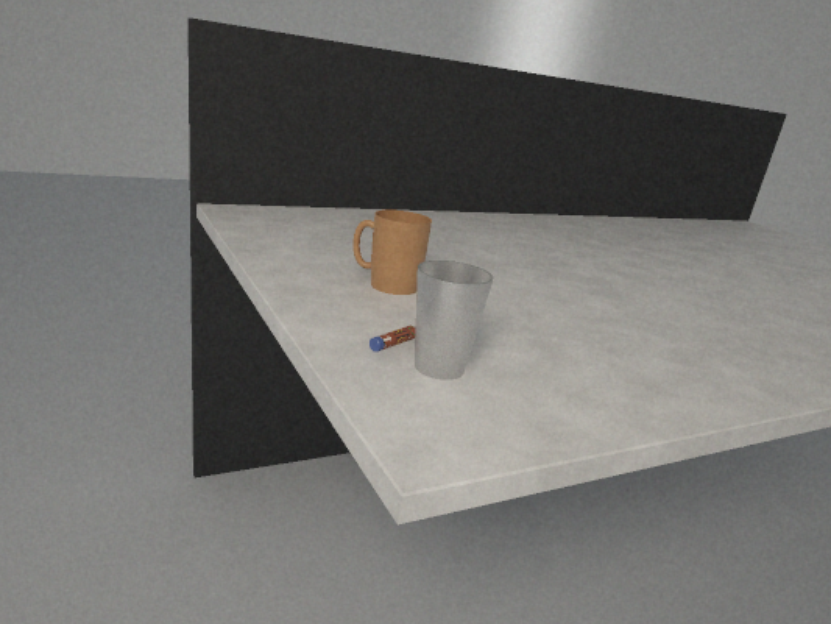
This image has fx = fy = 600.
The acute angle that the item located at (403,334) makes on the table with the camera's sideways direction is 51 degrees.
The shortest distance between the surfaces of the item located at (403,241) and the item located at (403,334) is 0.139 m.
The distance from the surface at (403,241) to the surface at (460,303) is 0.265 m.
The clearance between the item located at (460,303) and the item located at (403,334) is 0.034 m.
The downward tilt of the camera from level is 20 degrees.
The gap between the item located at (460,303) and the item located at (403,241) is 0.188 m.
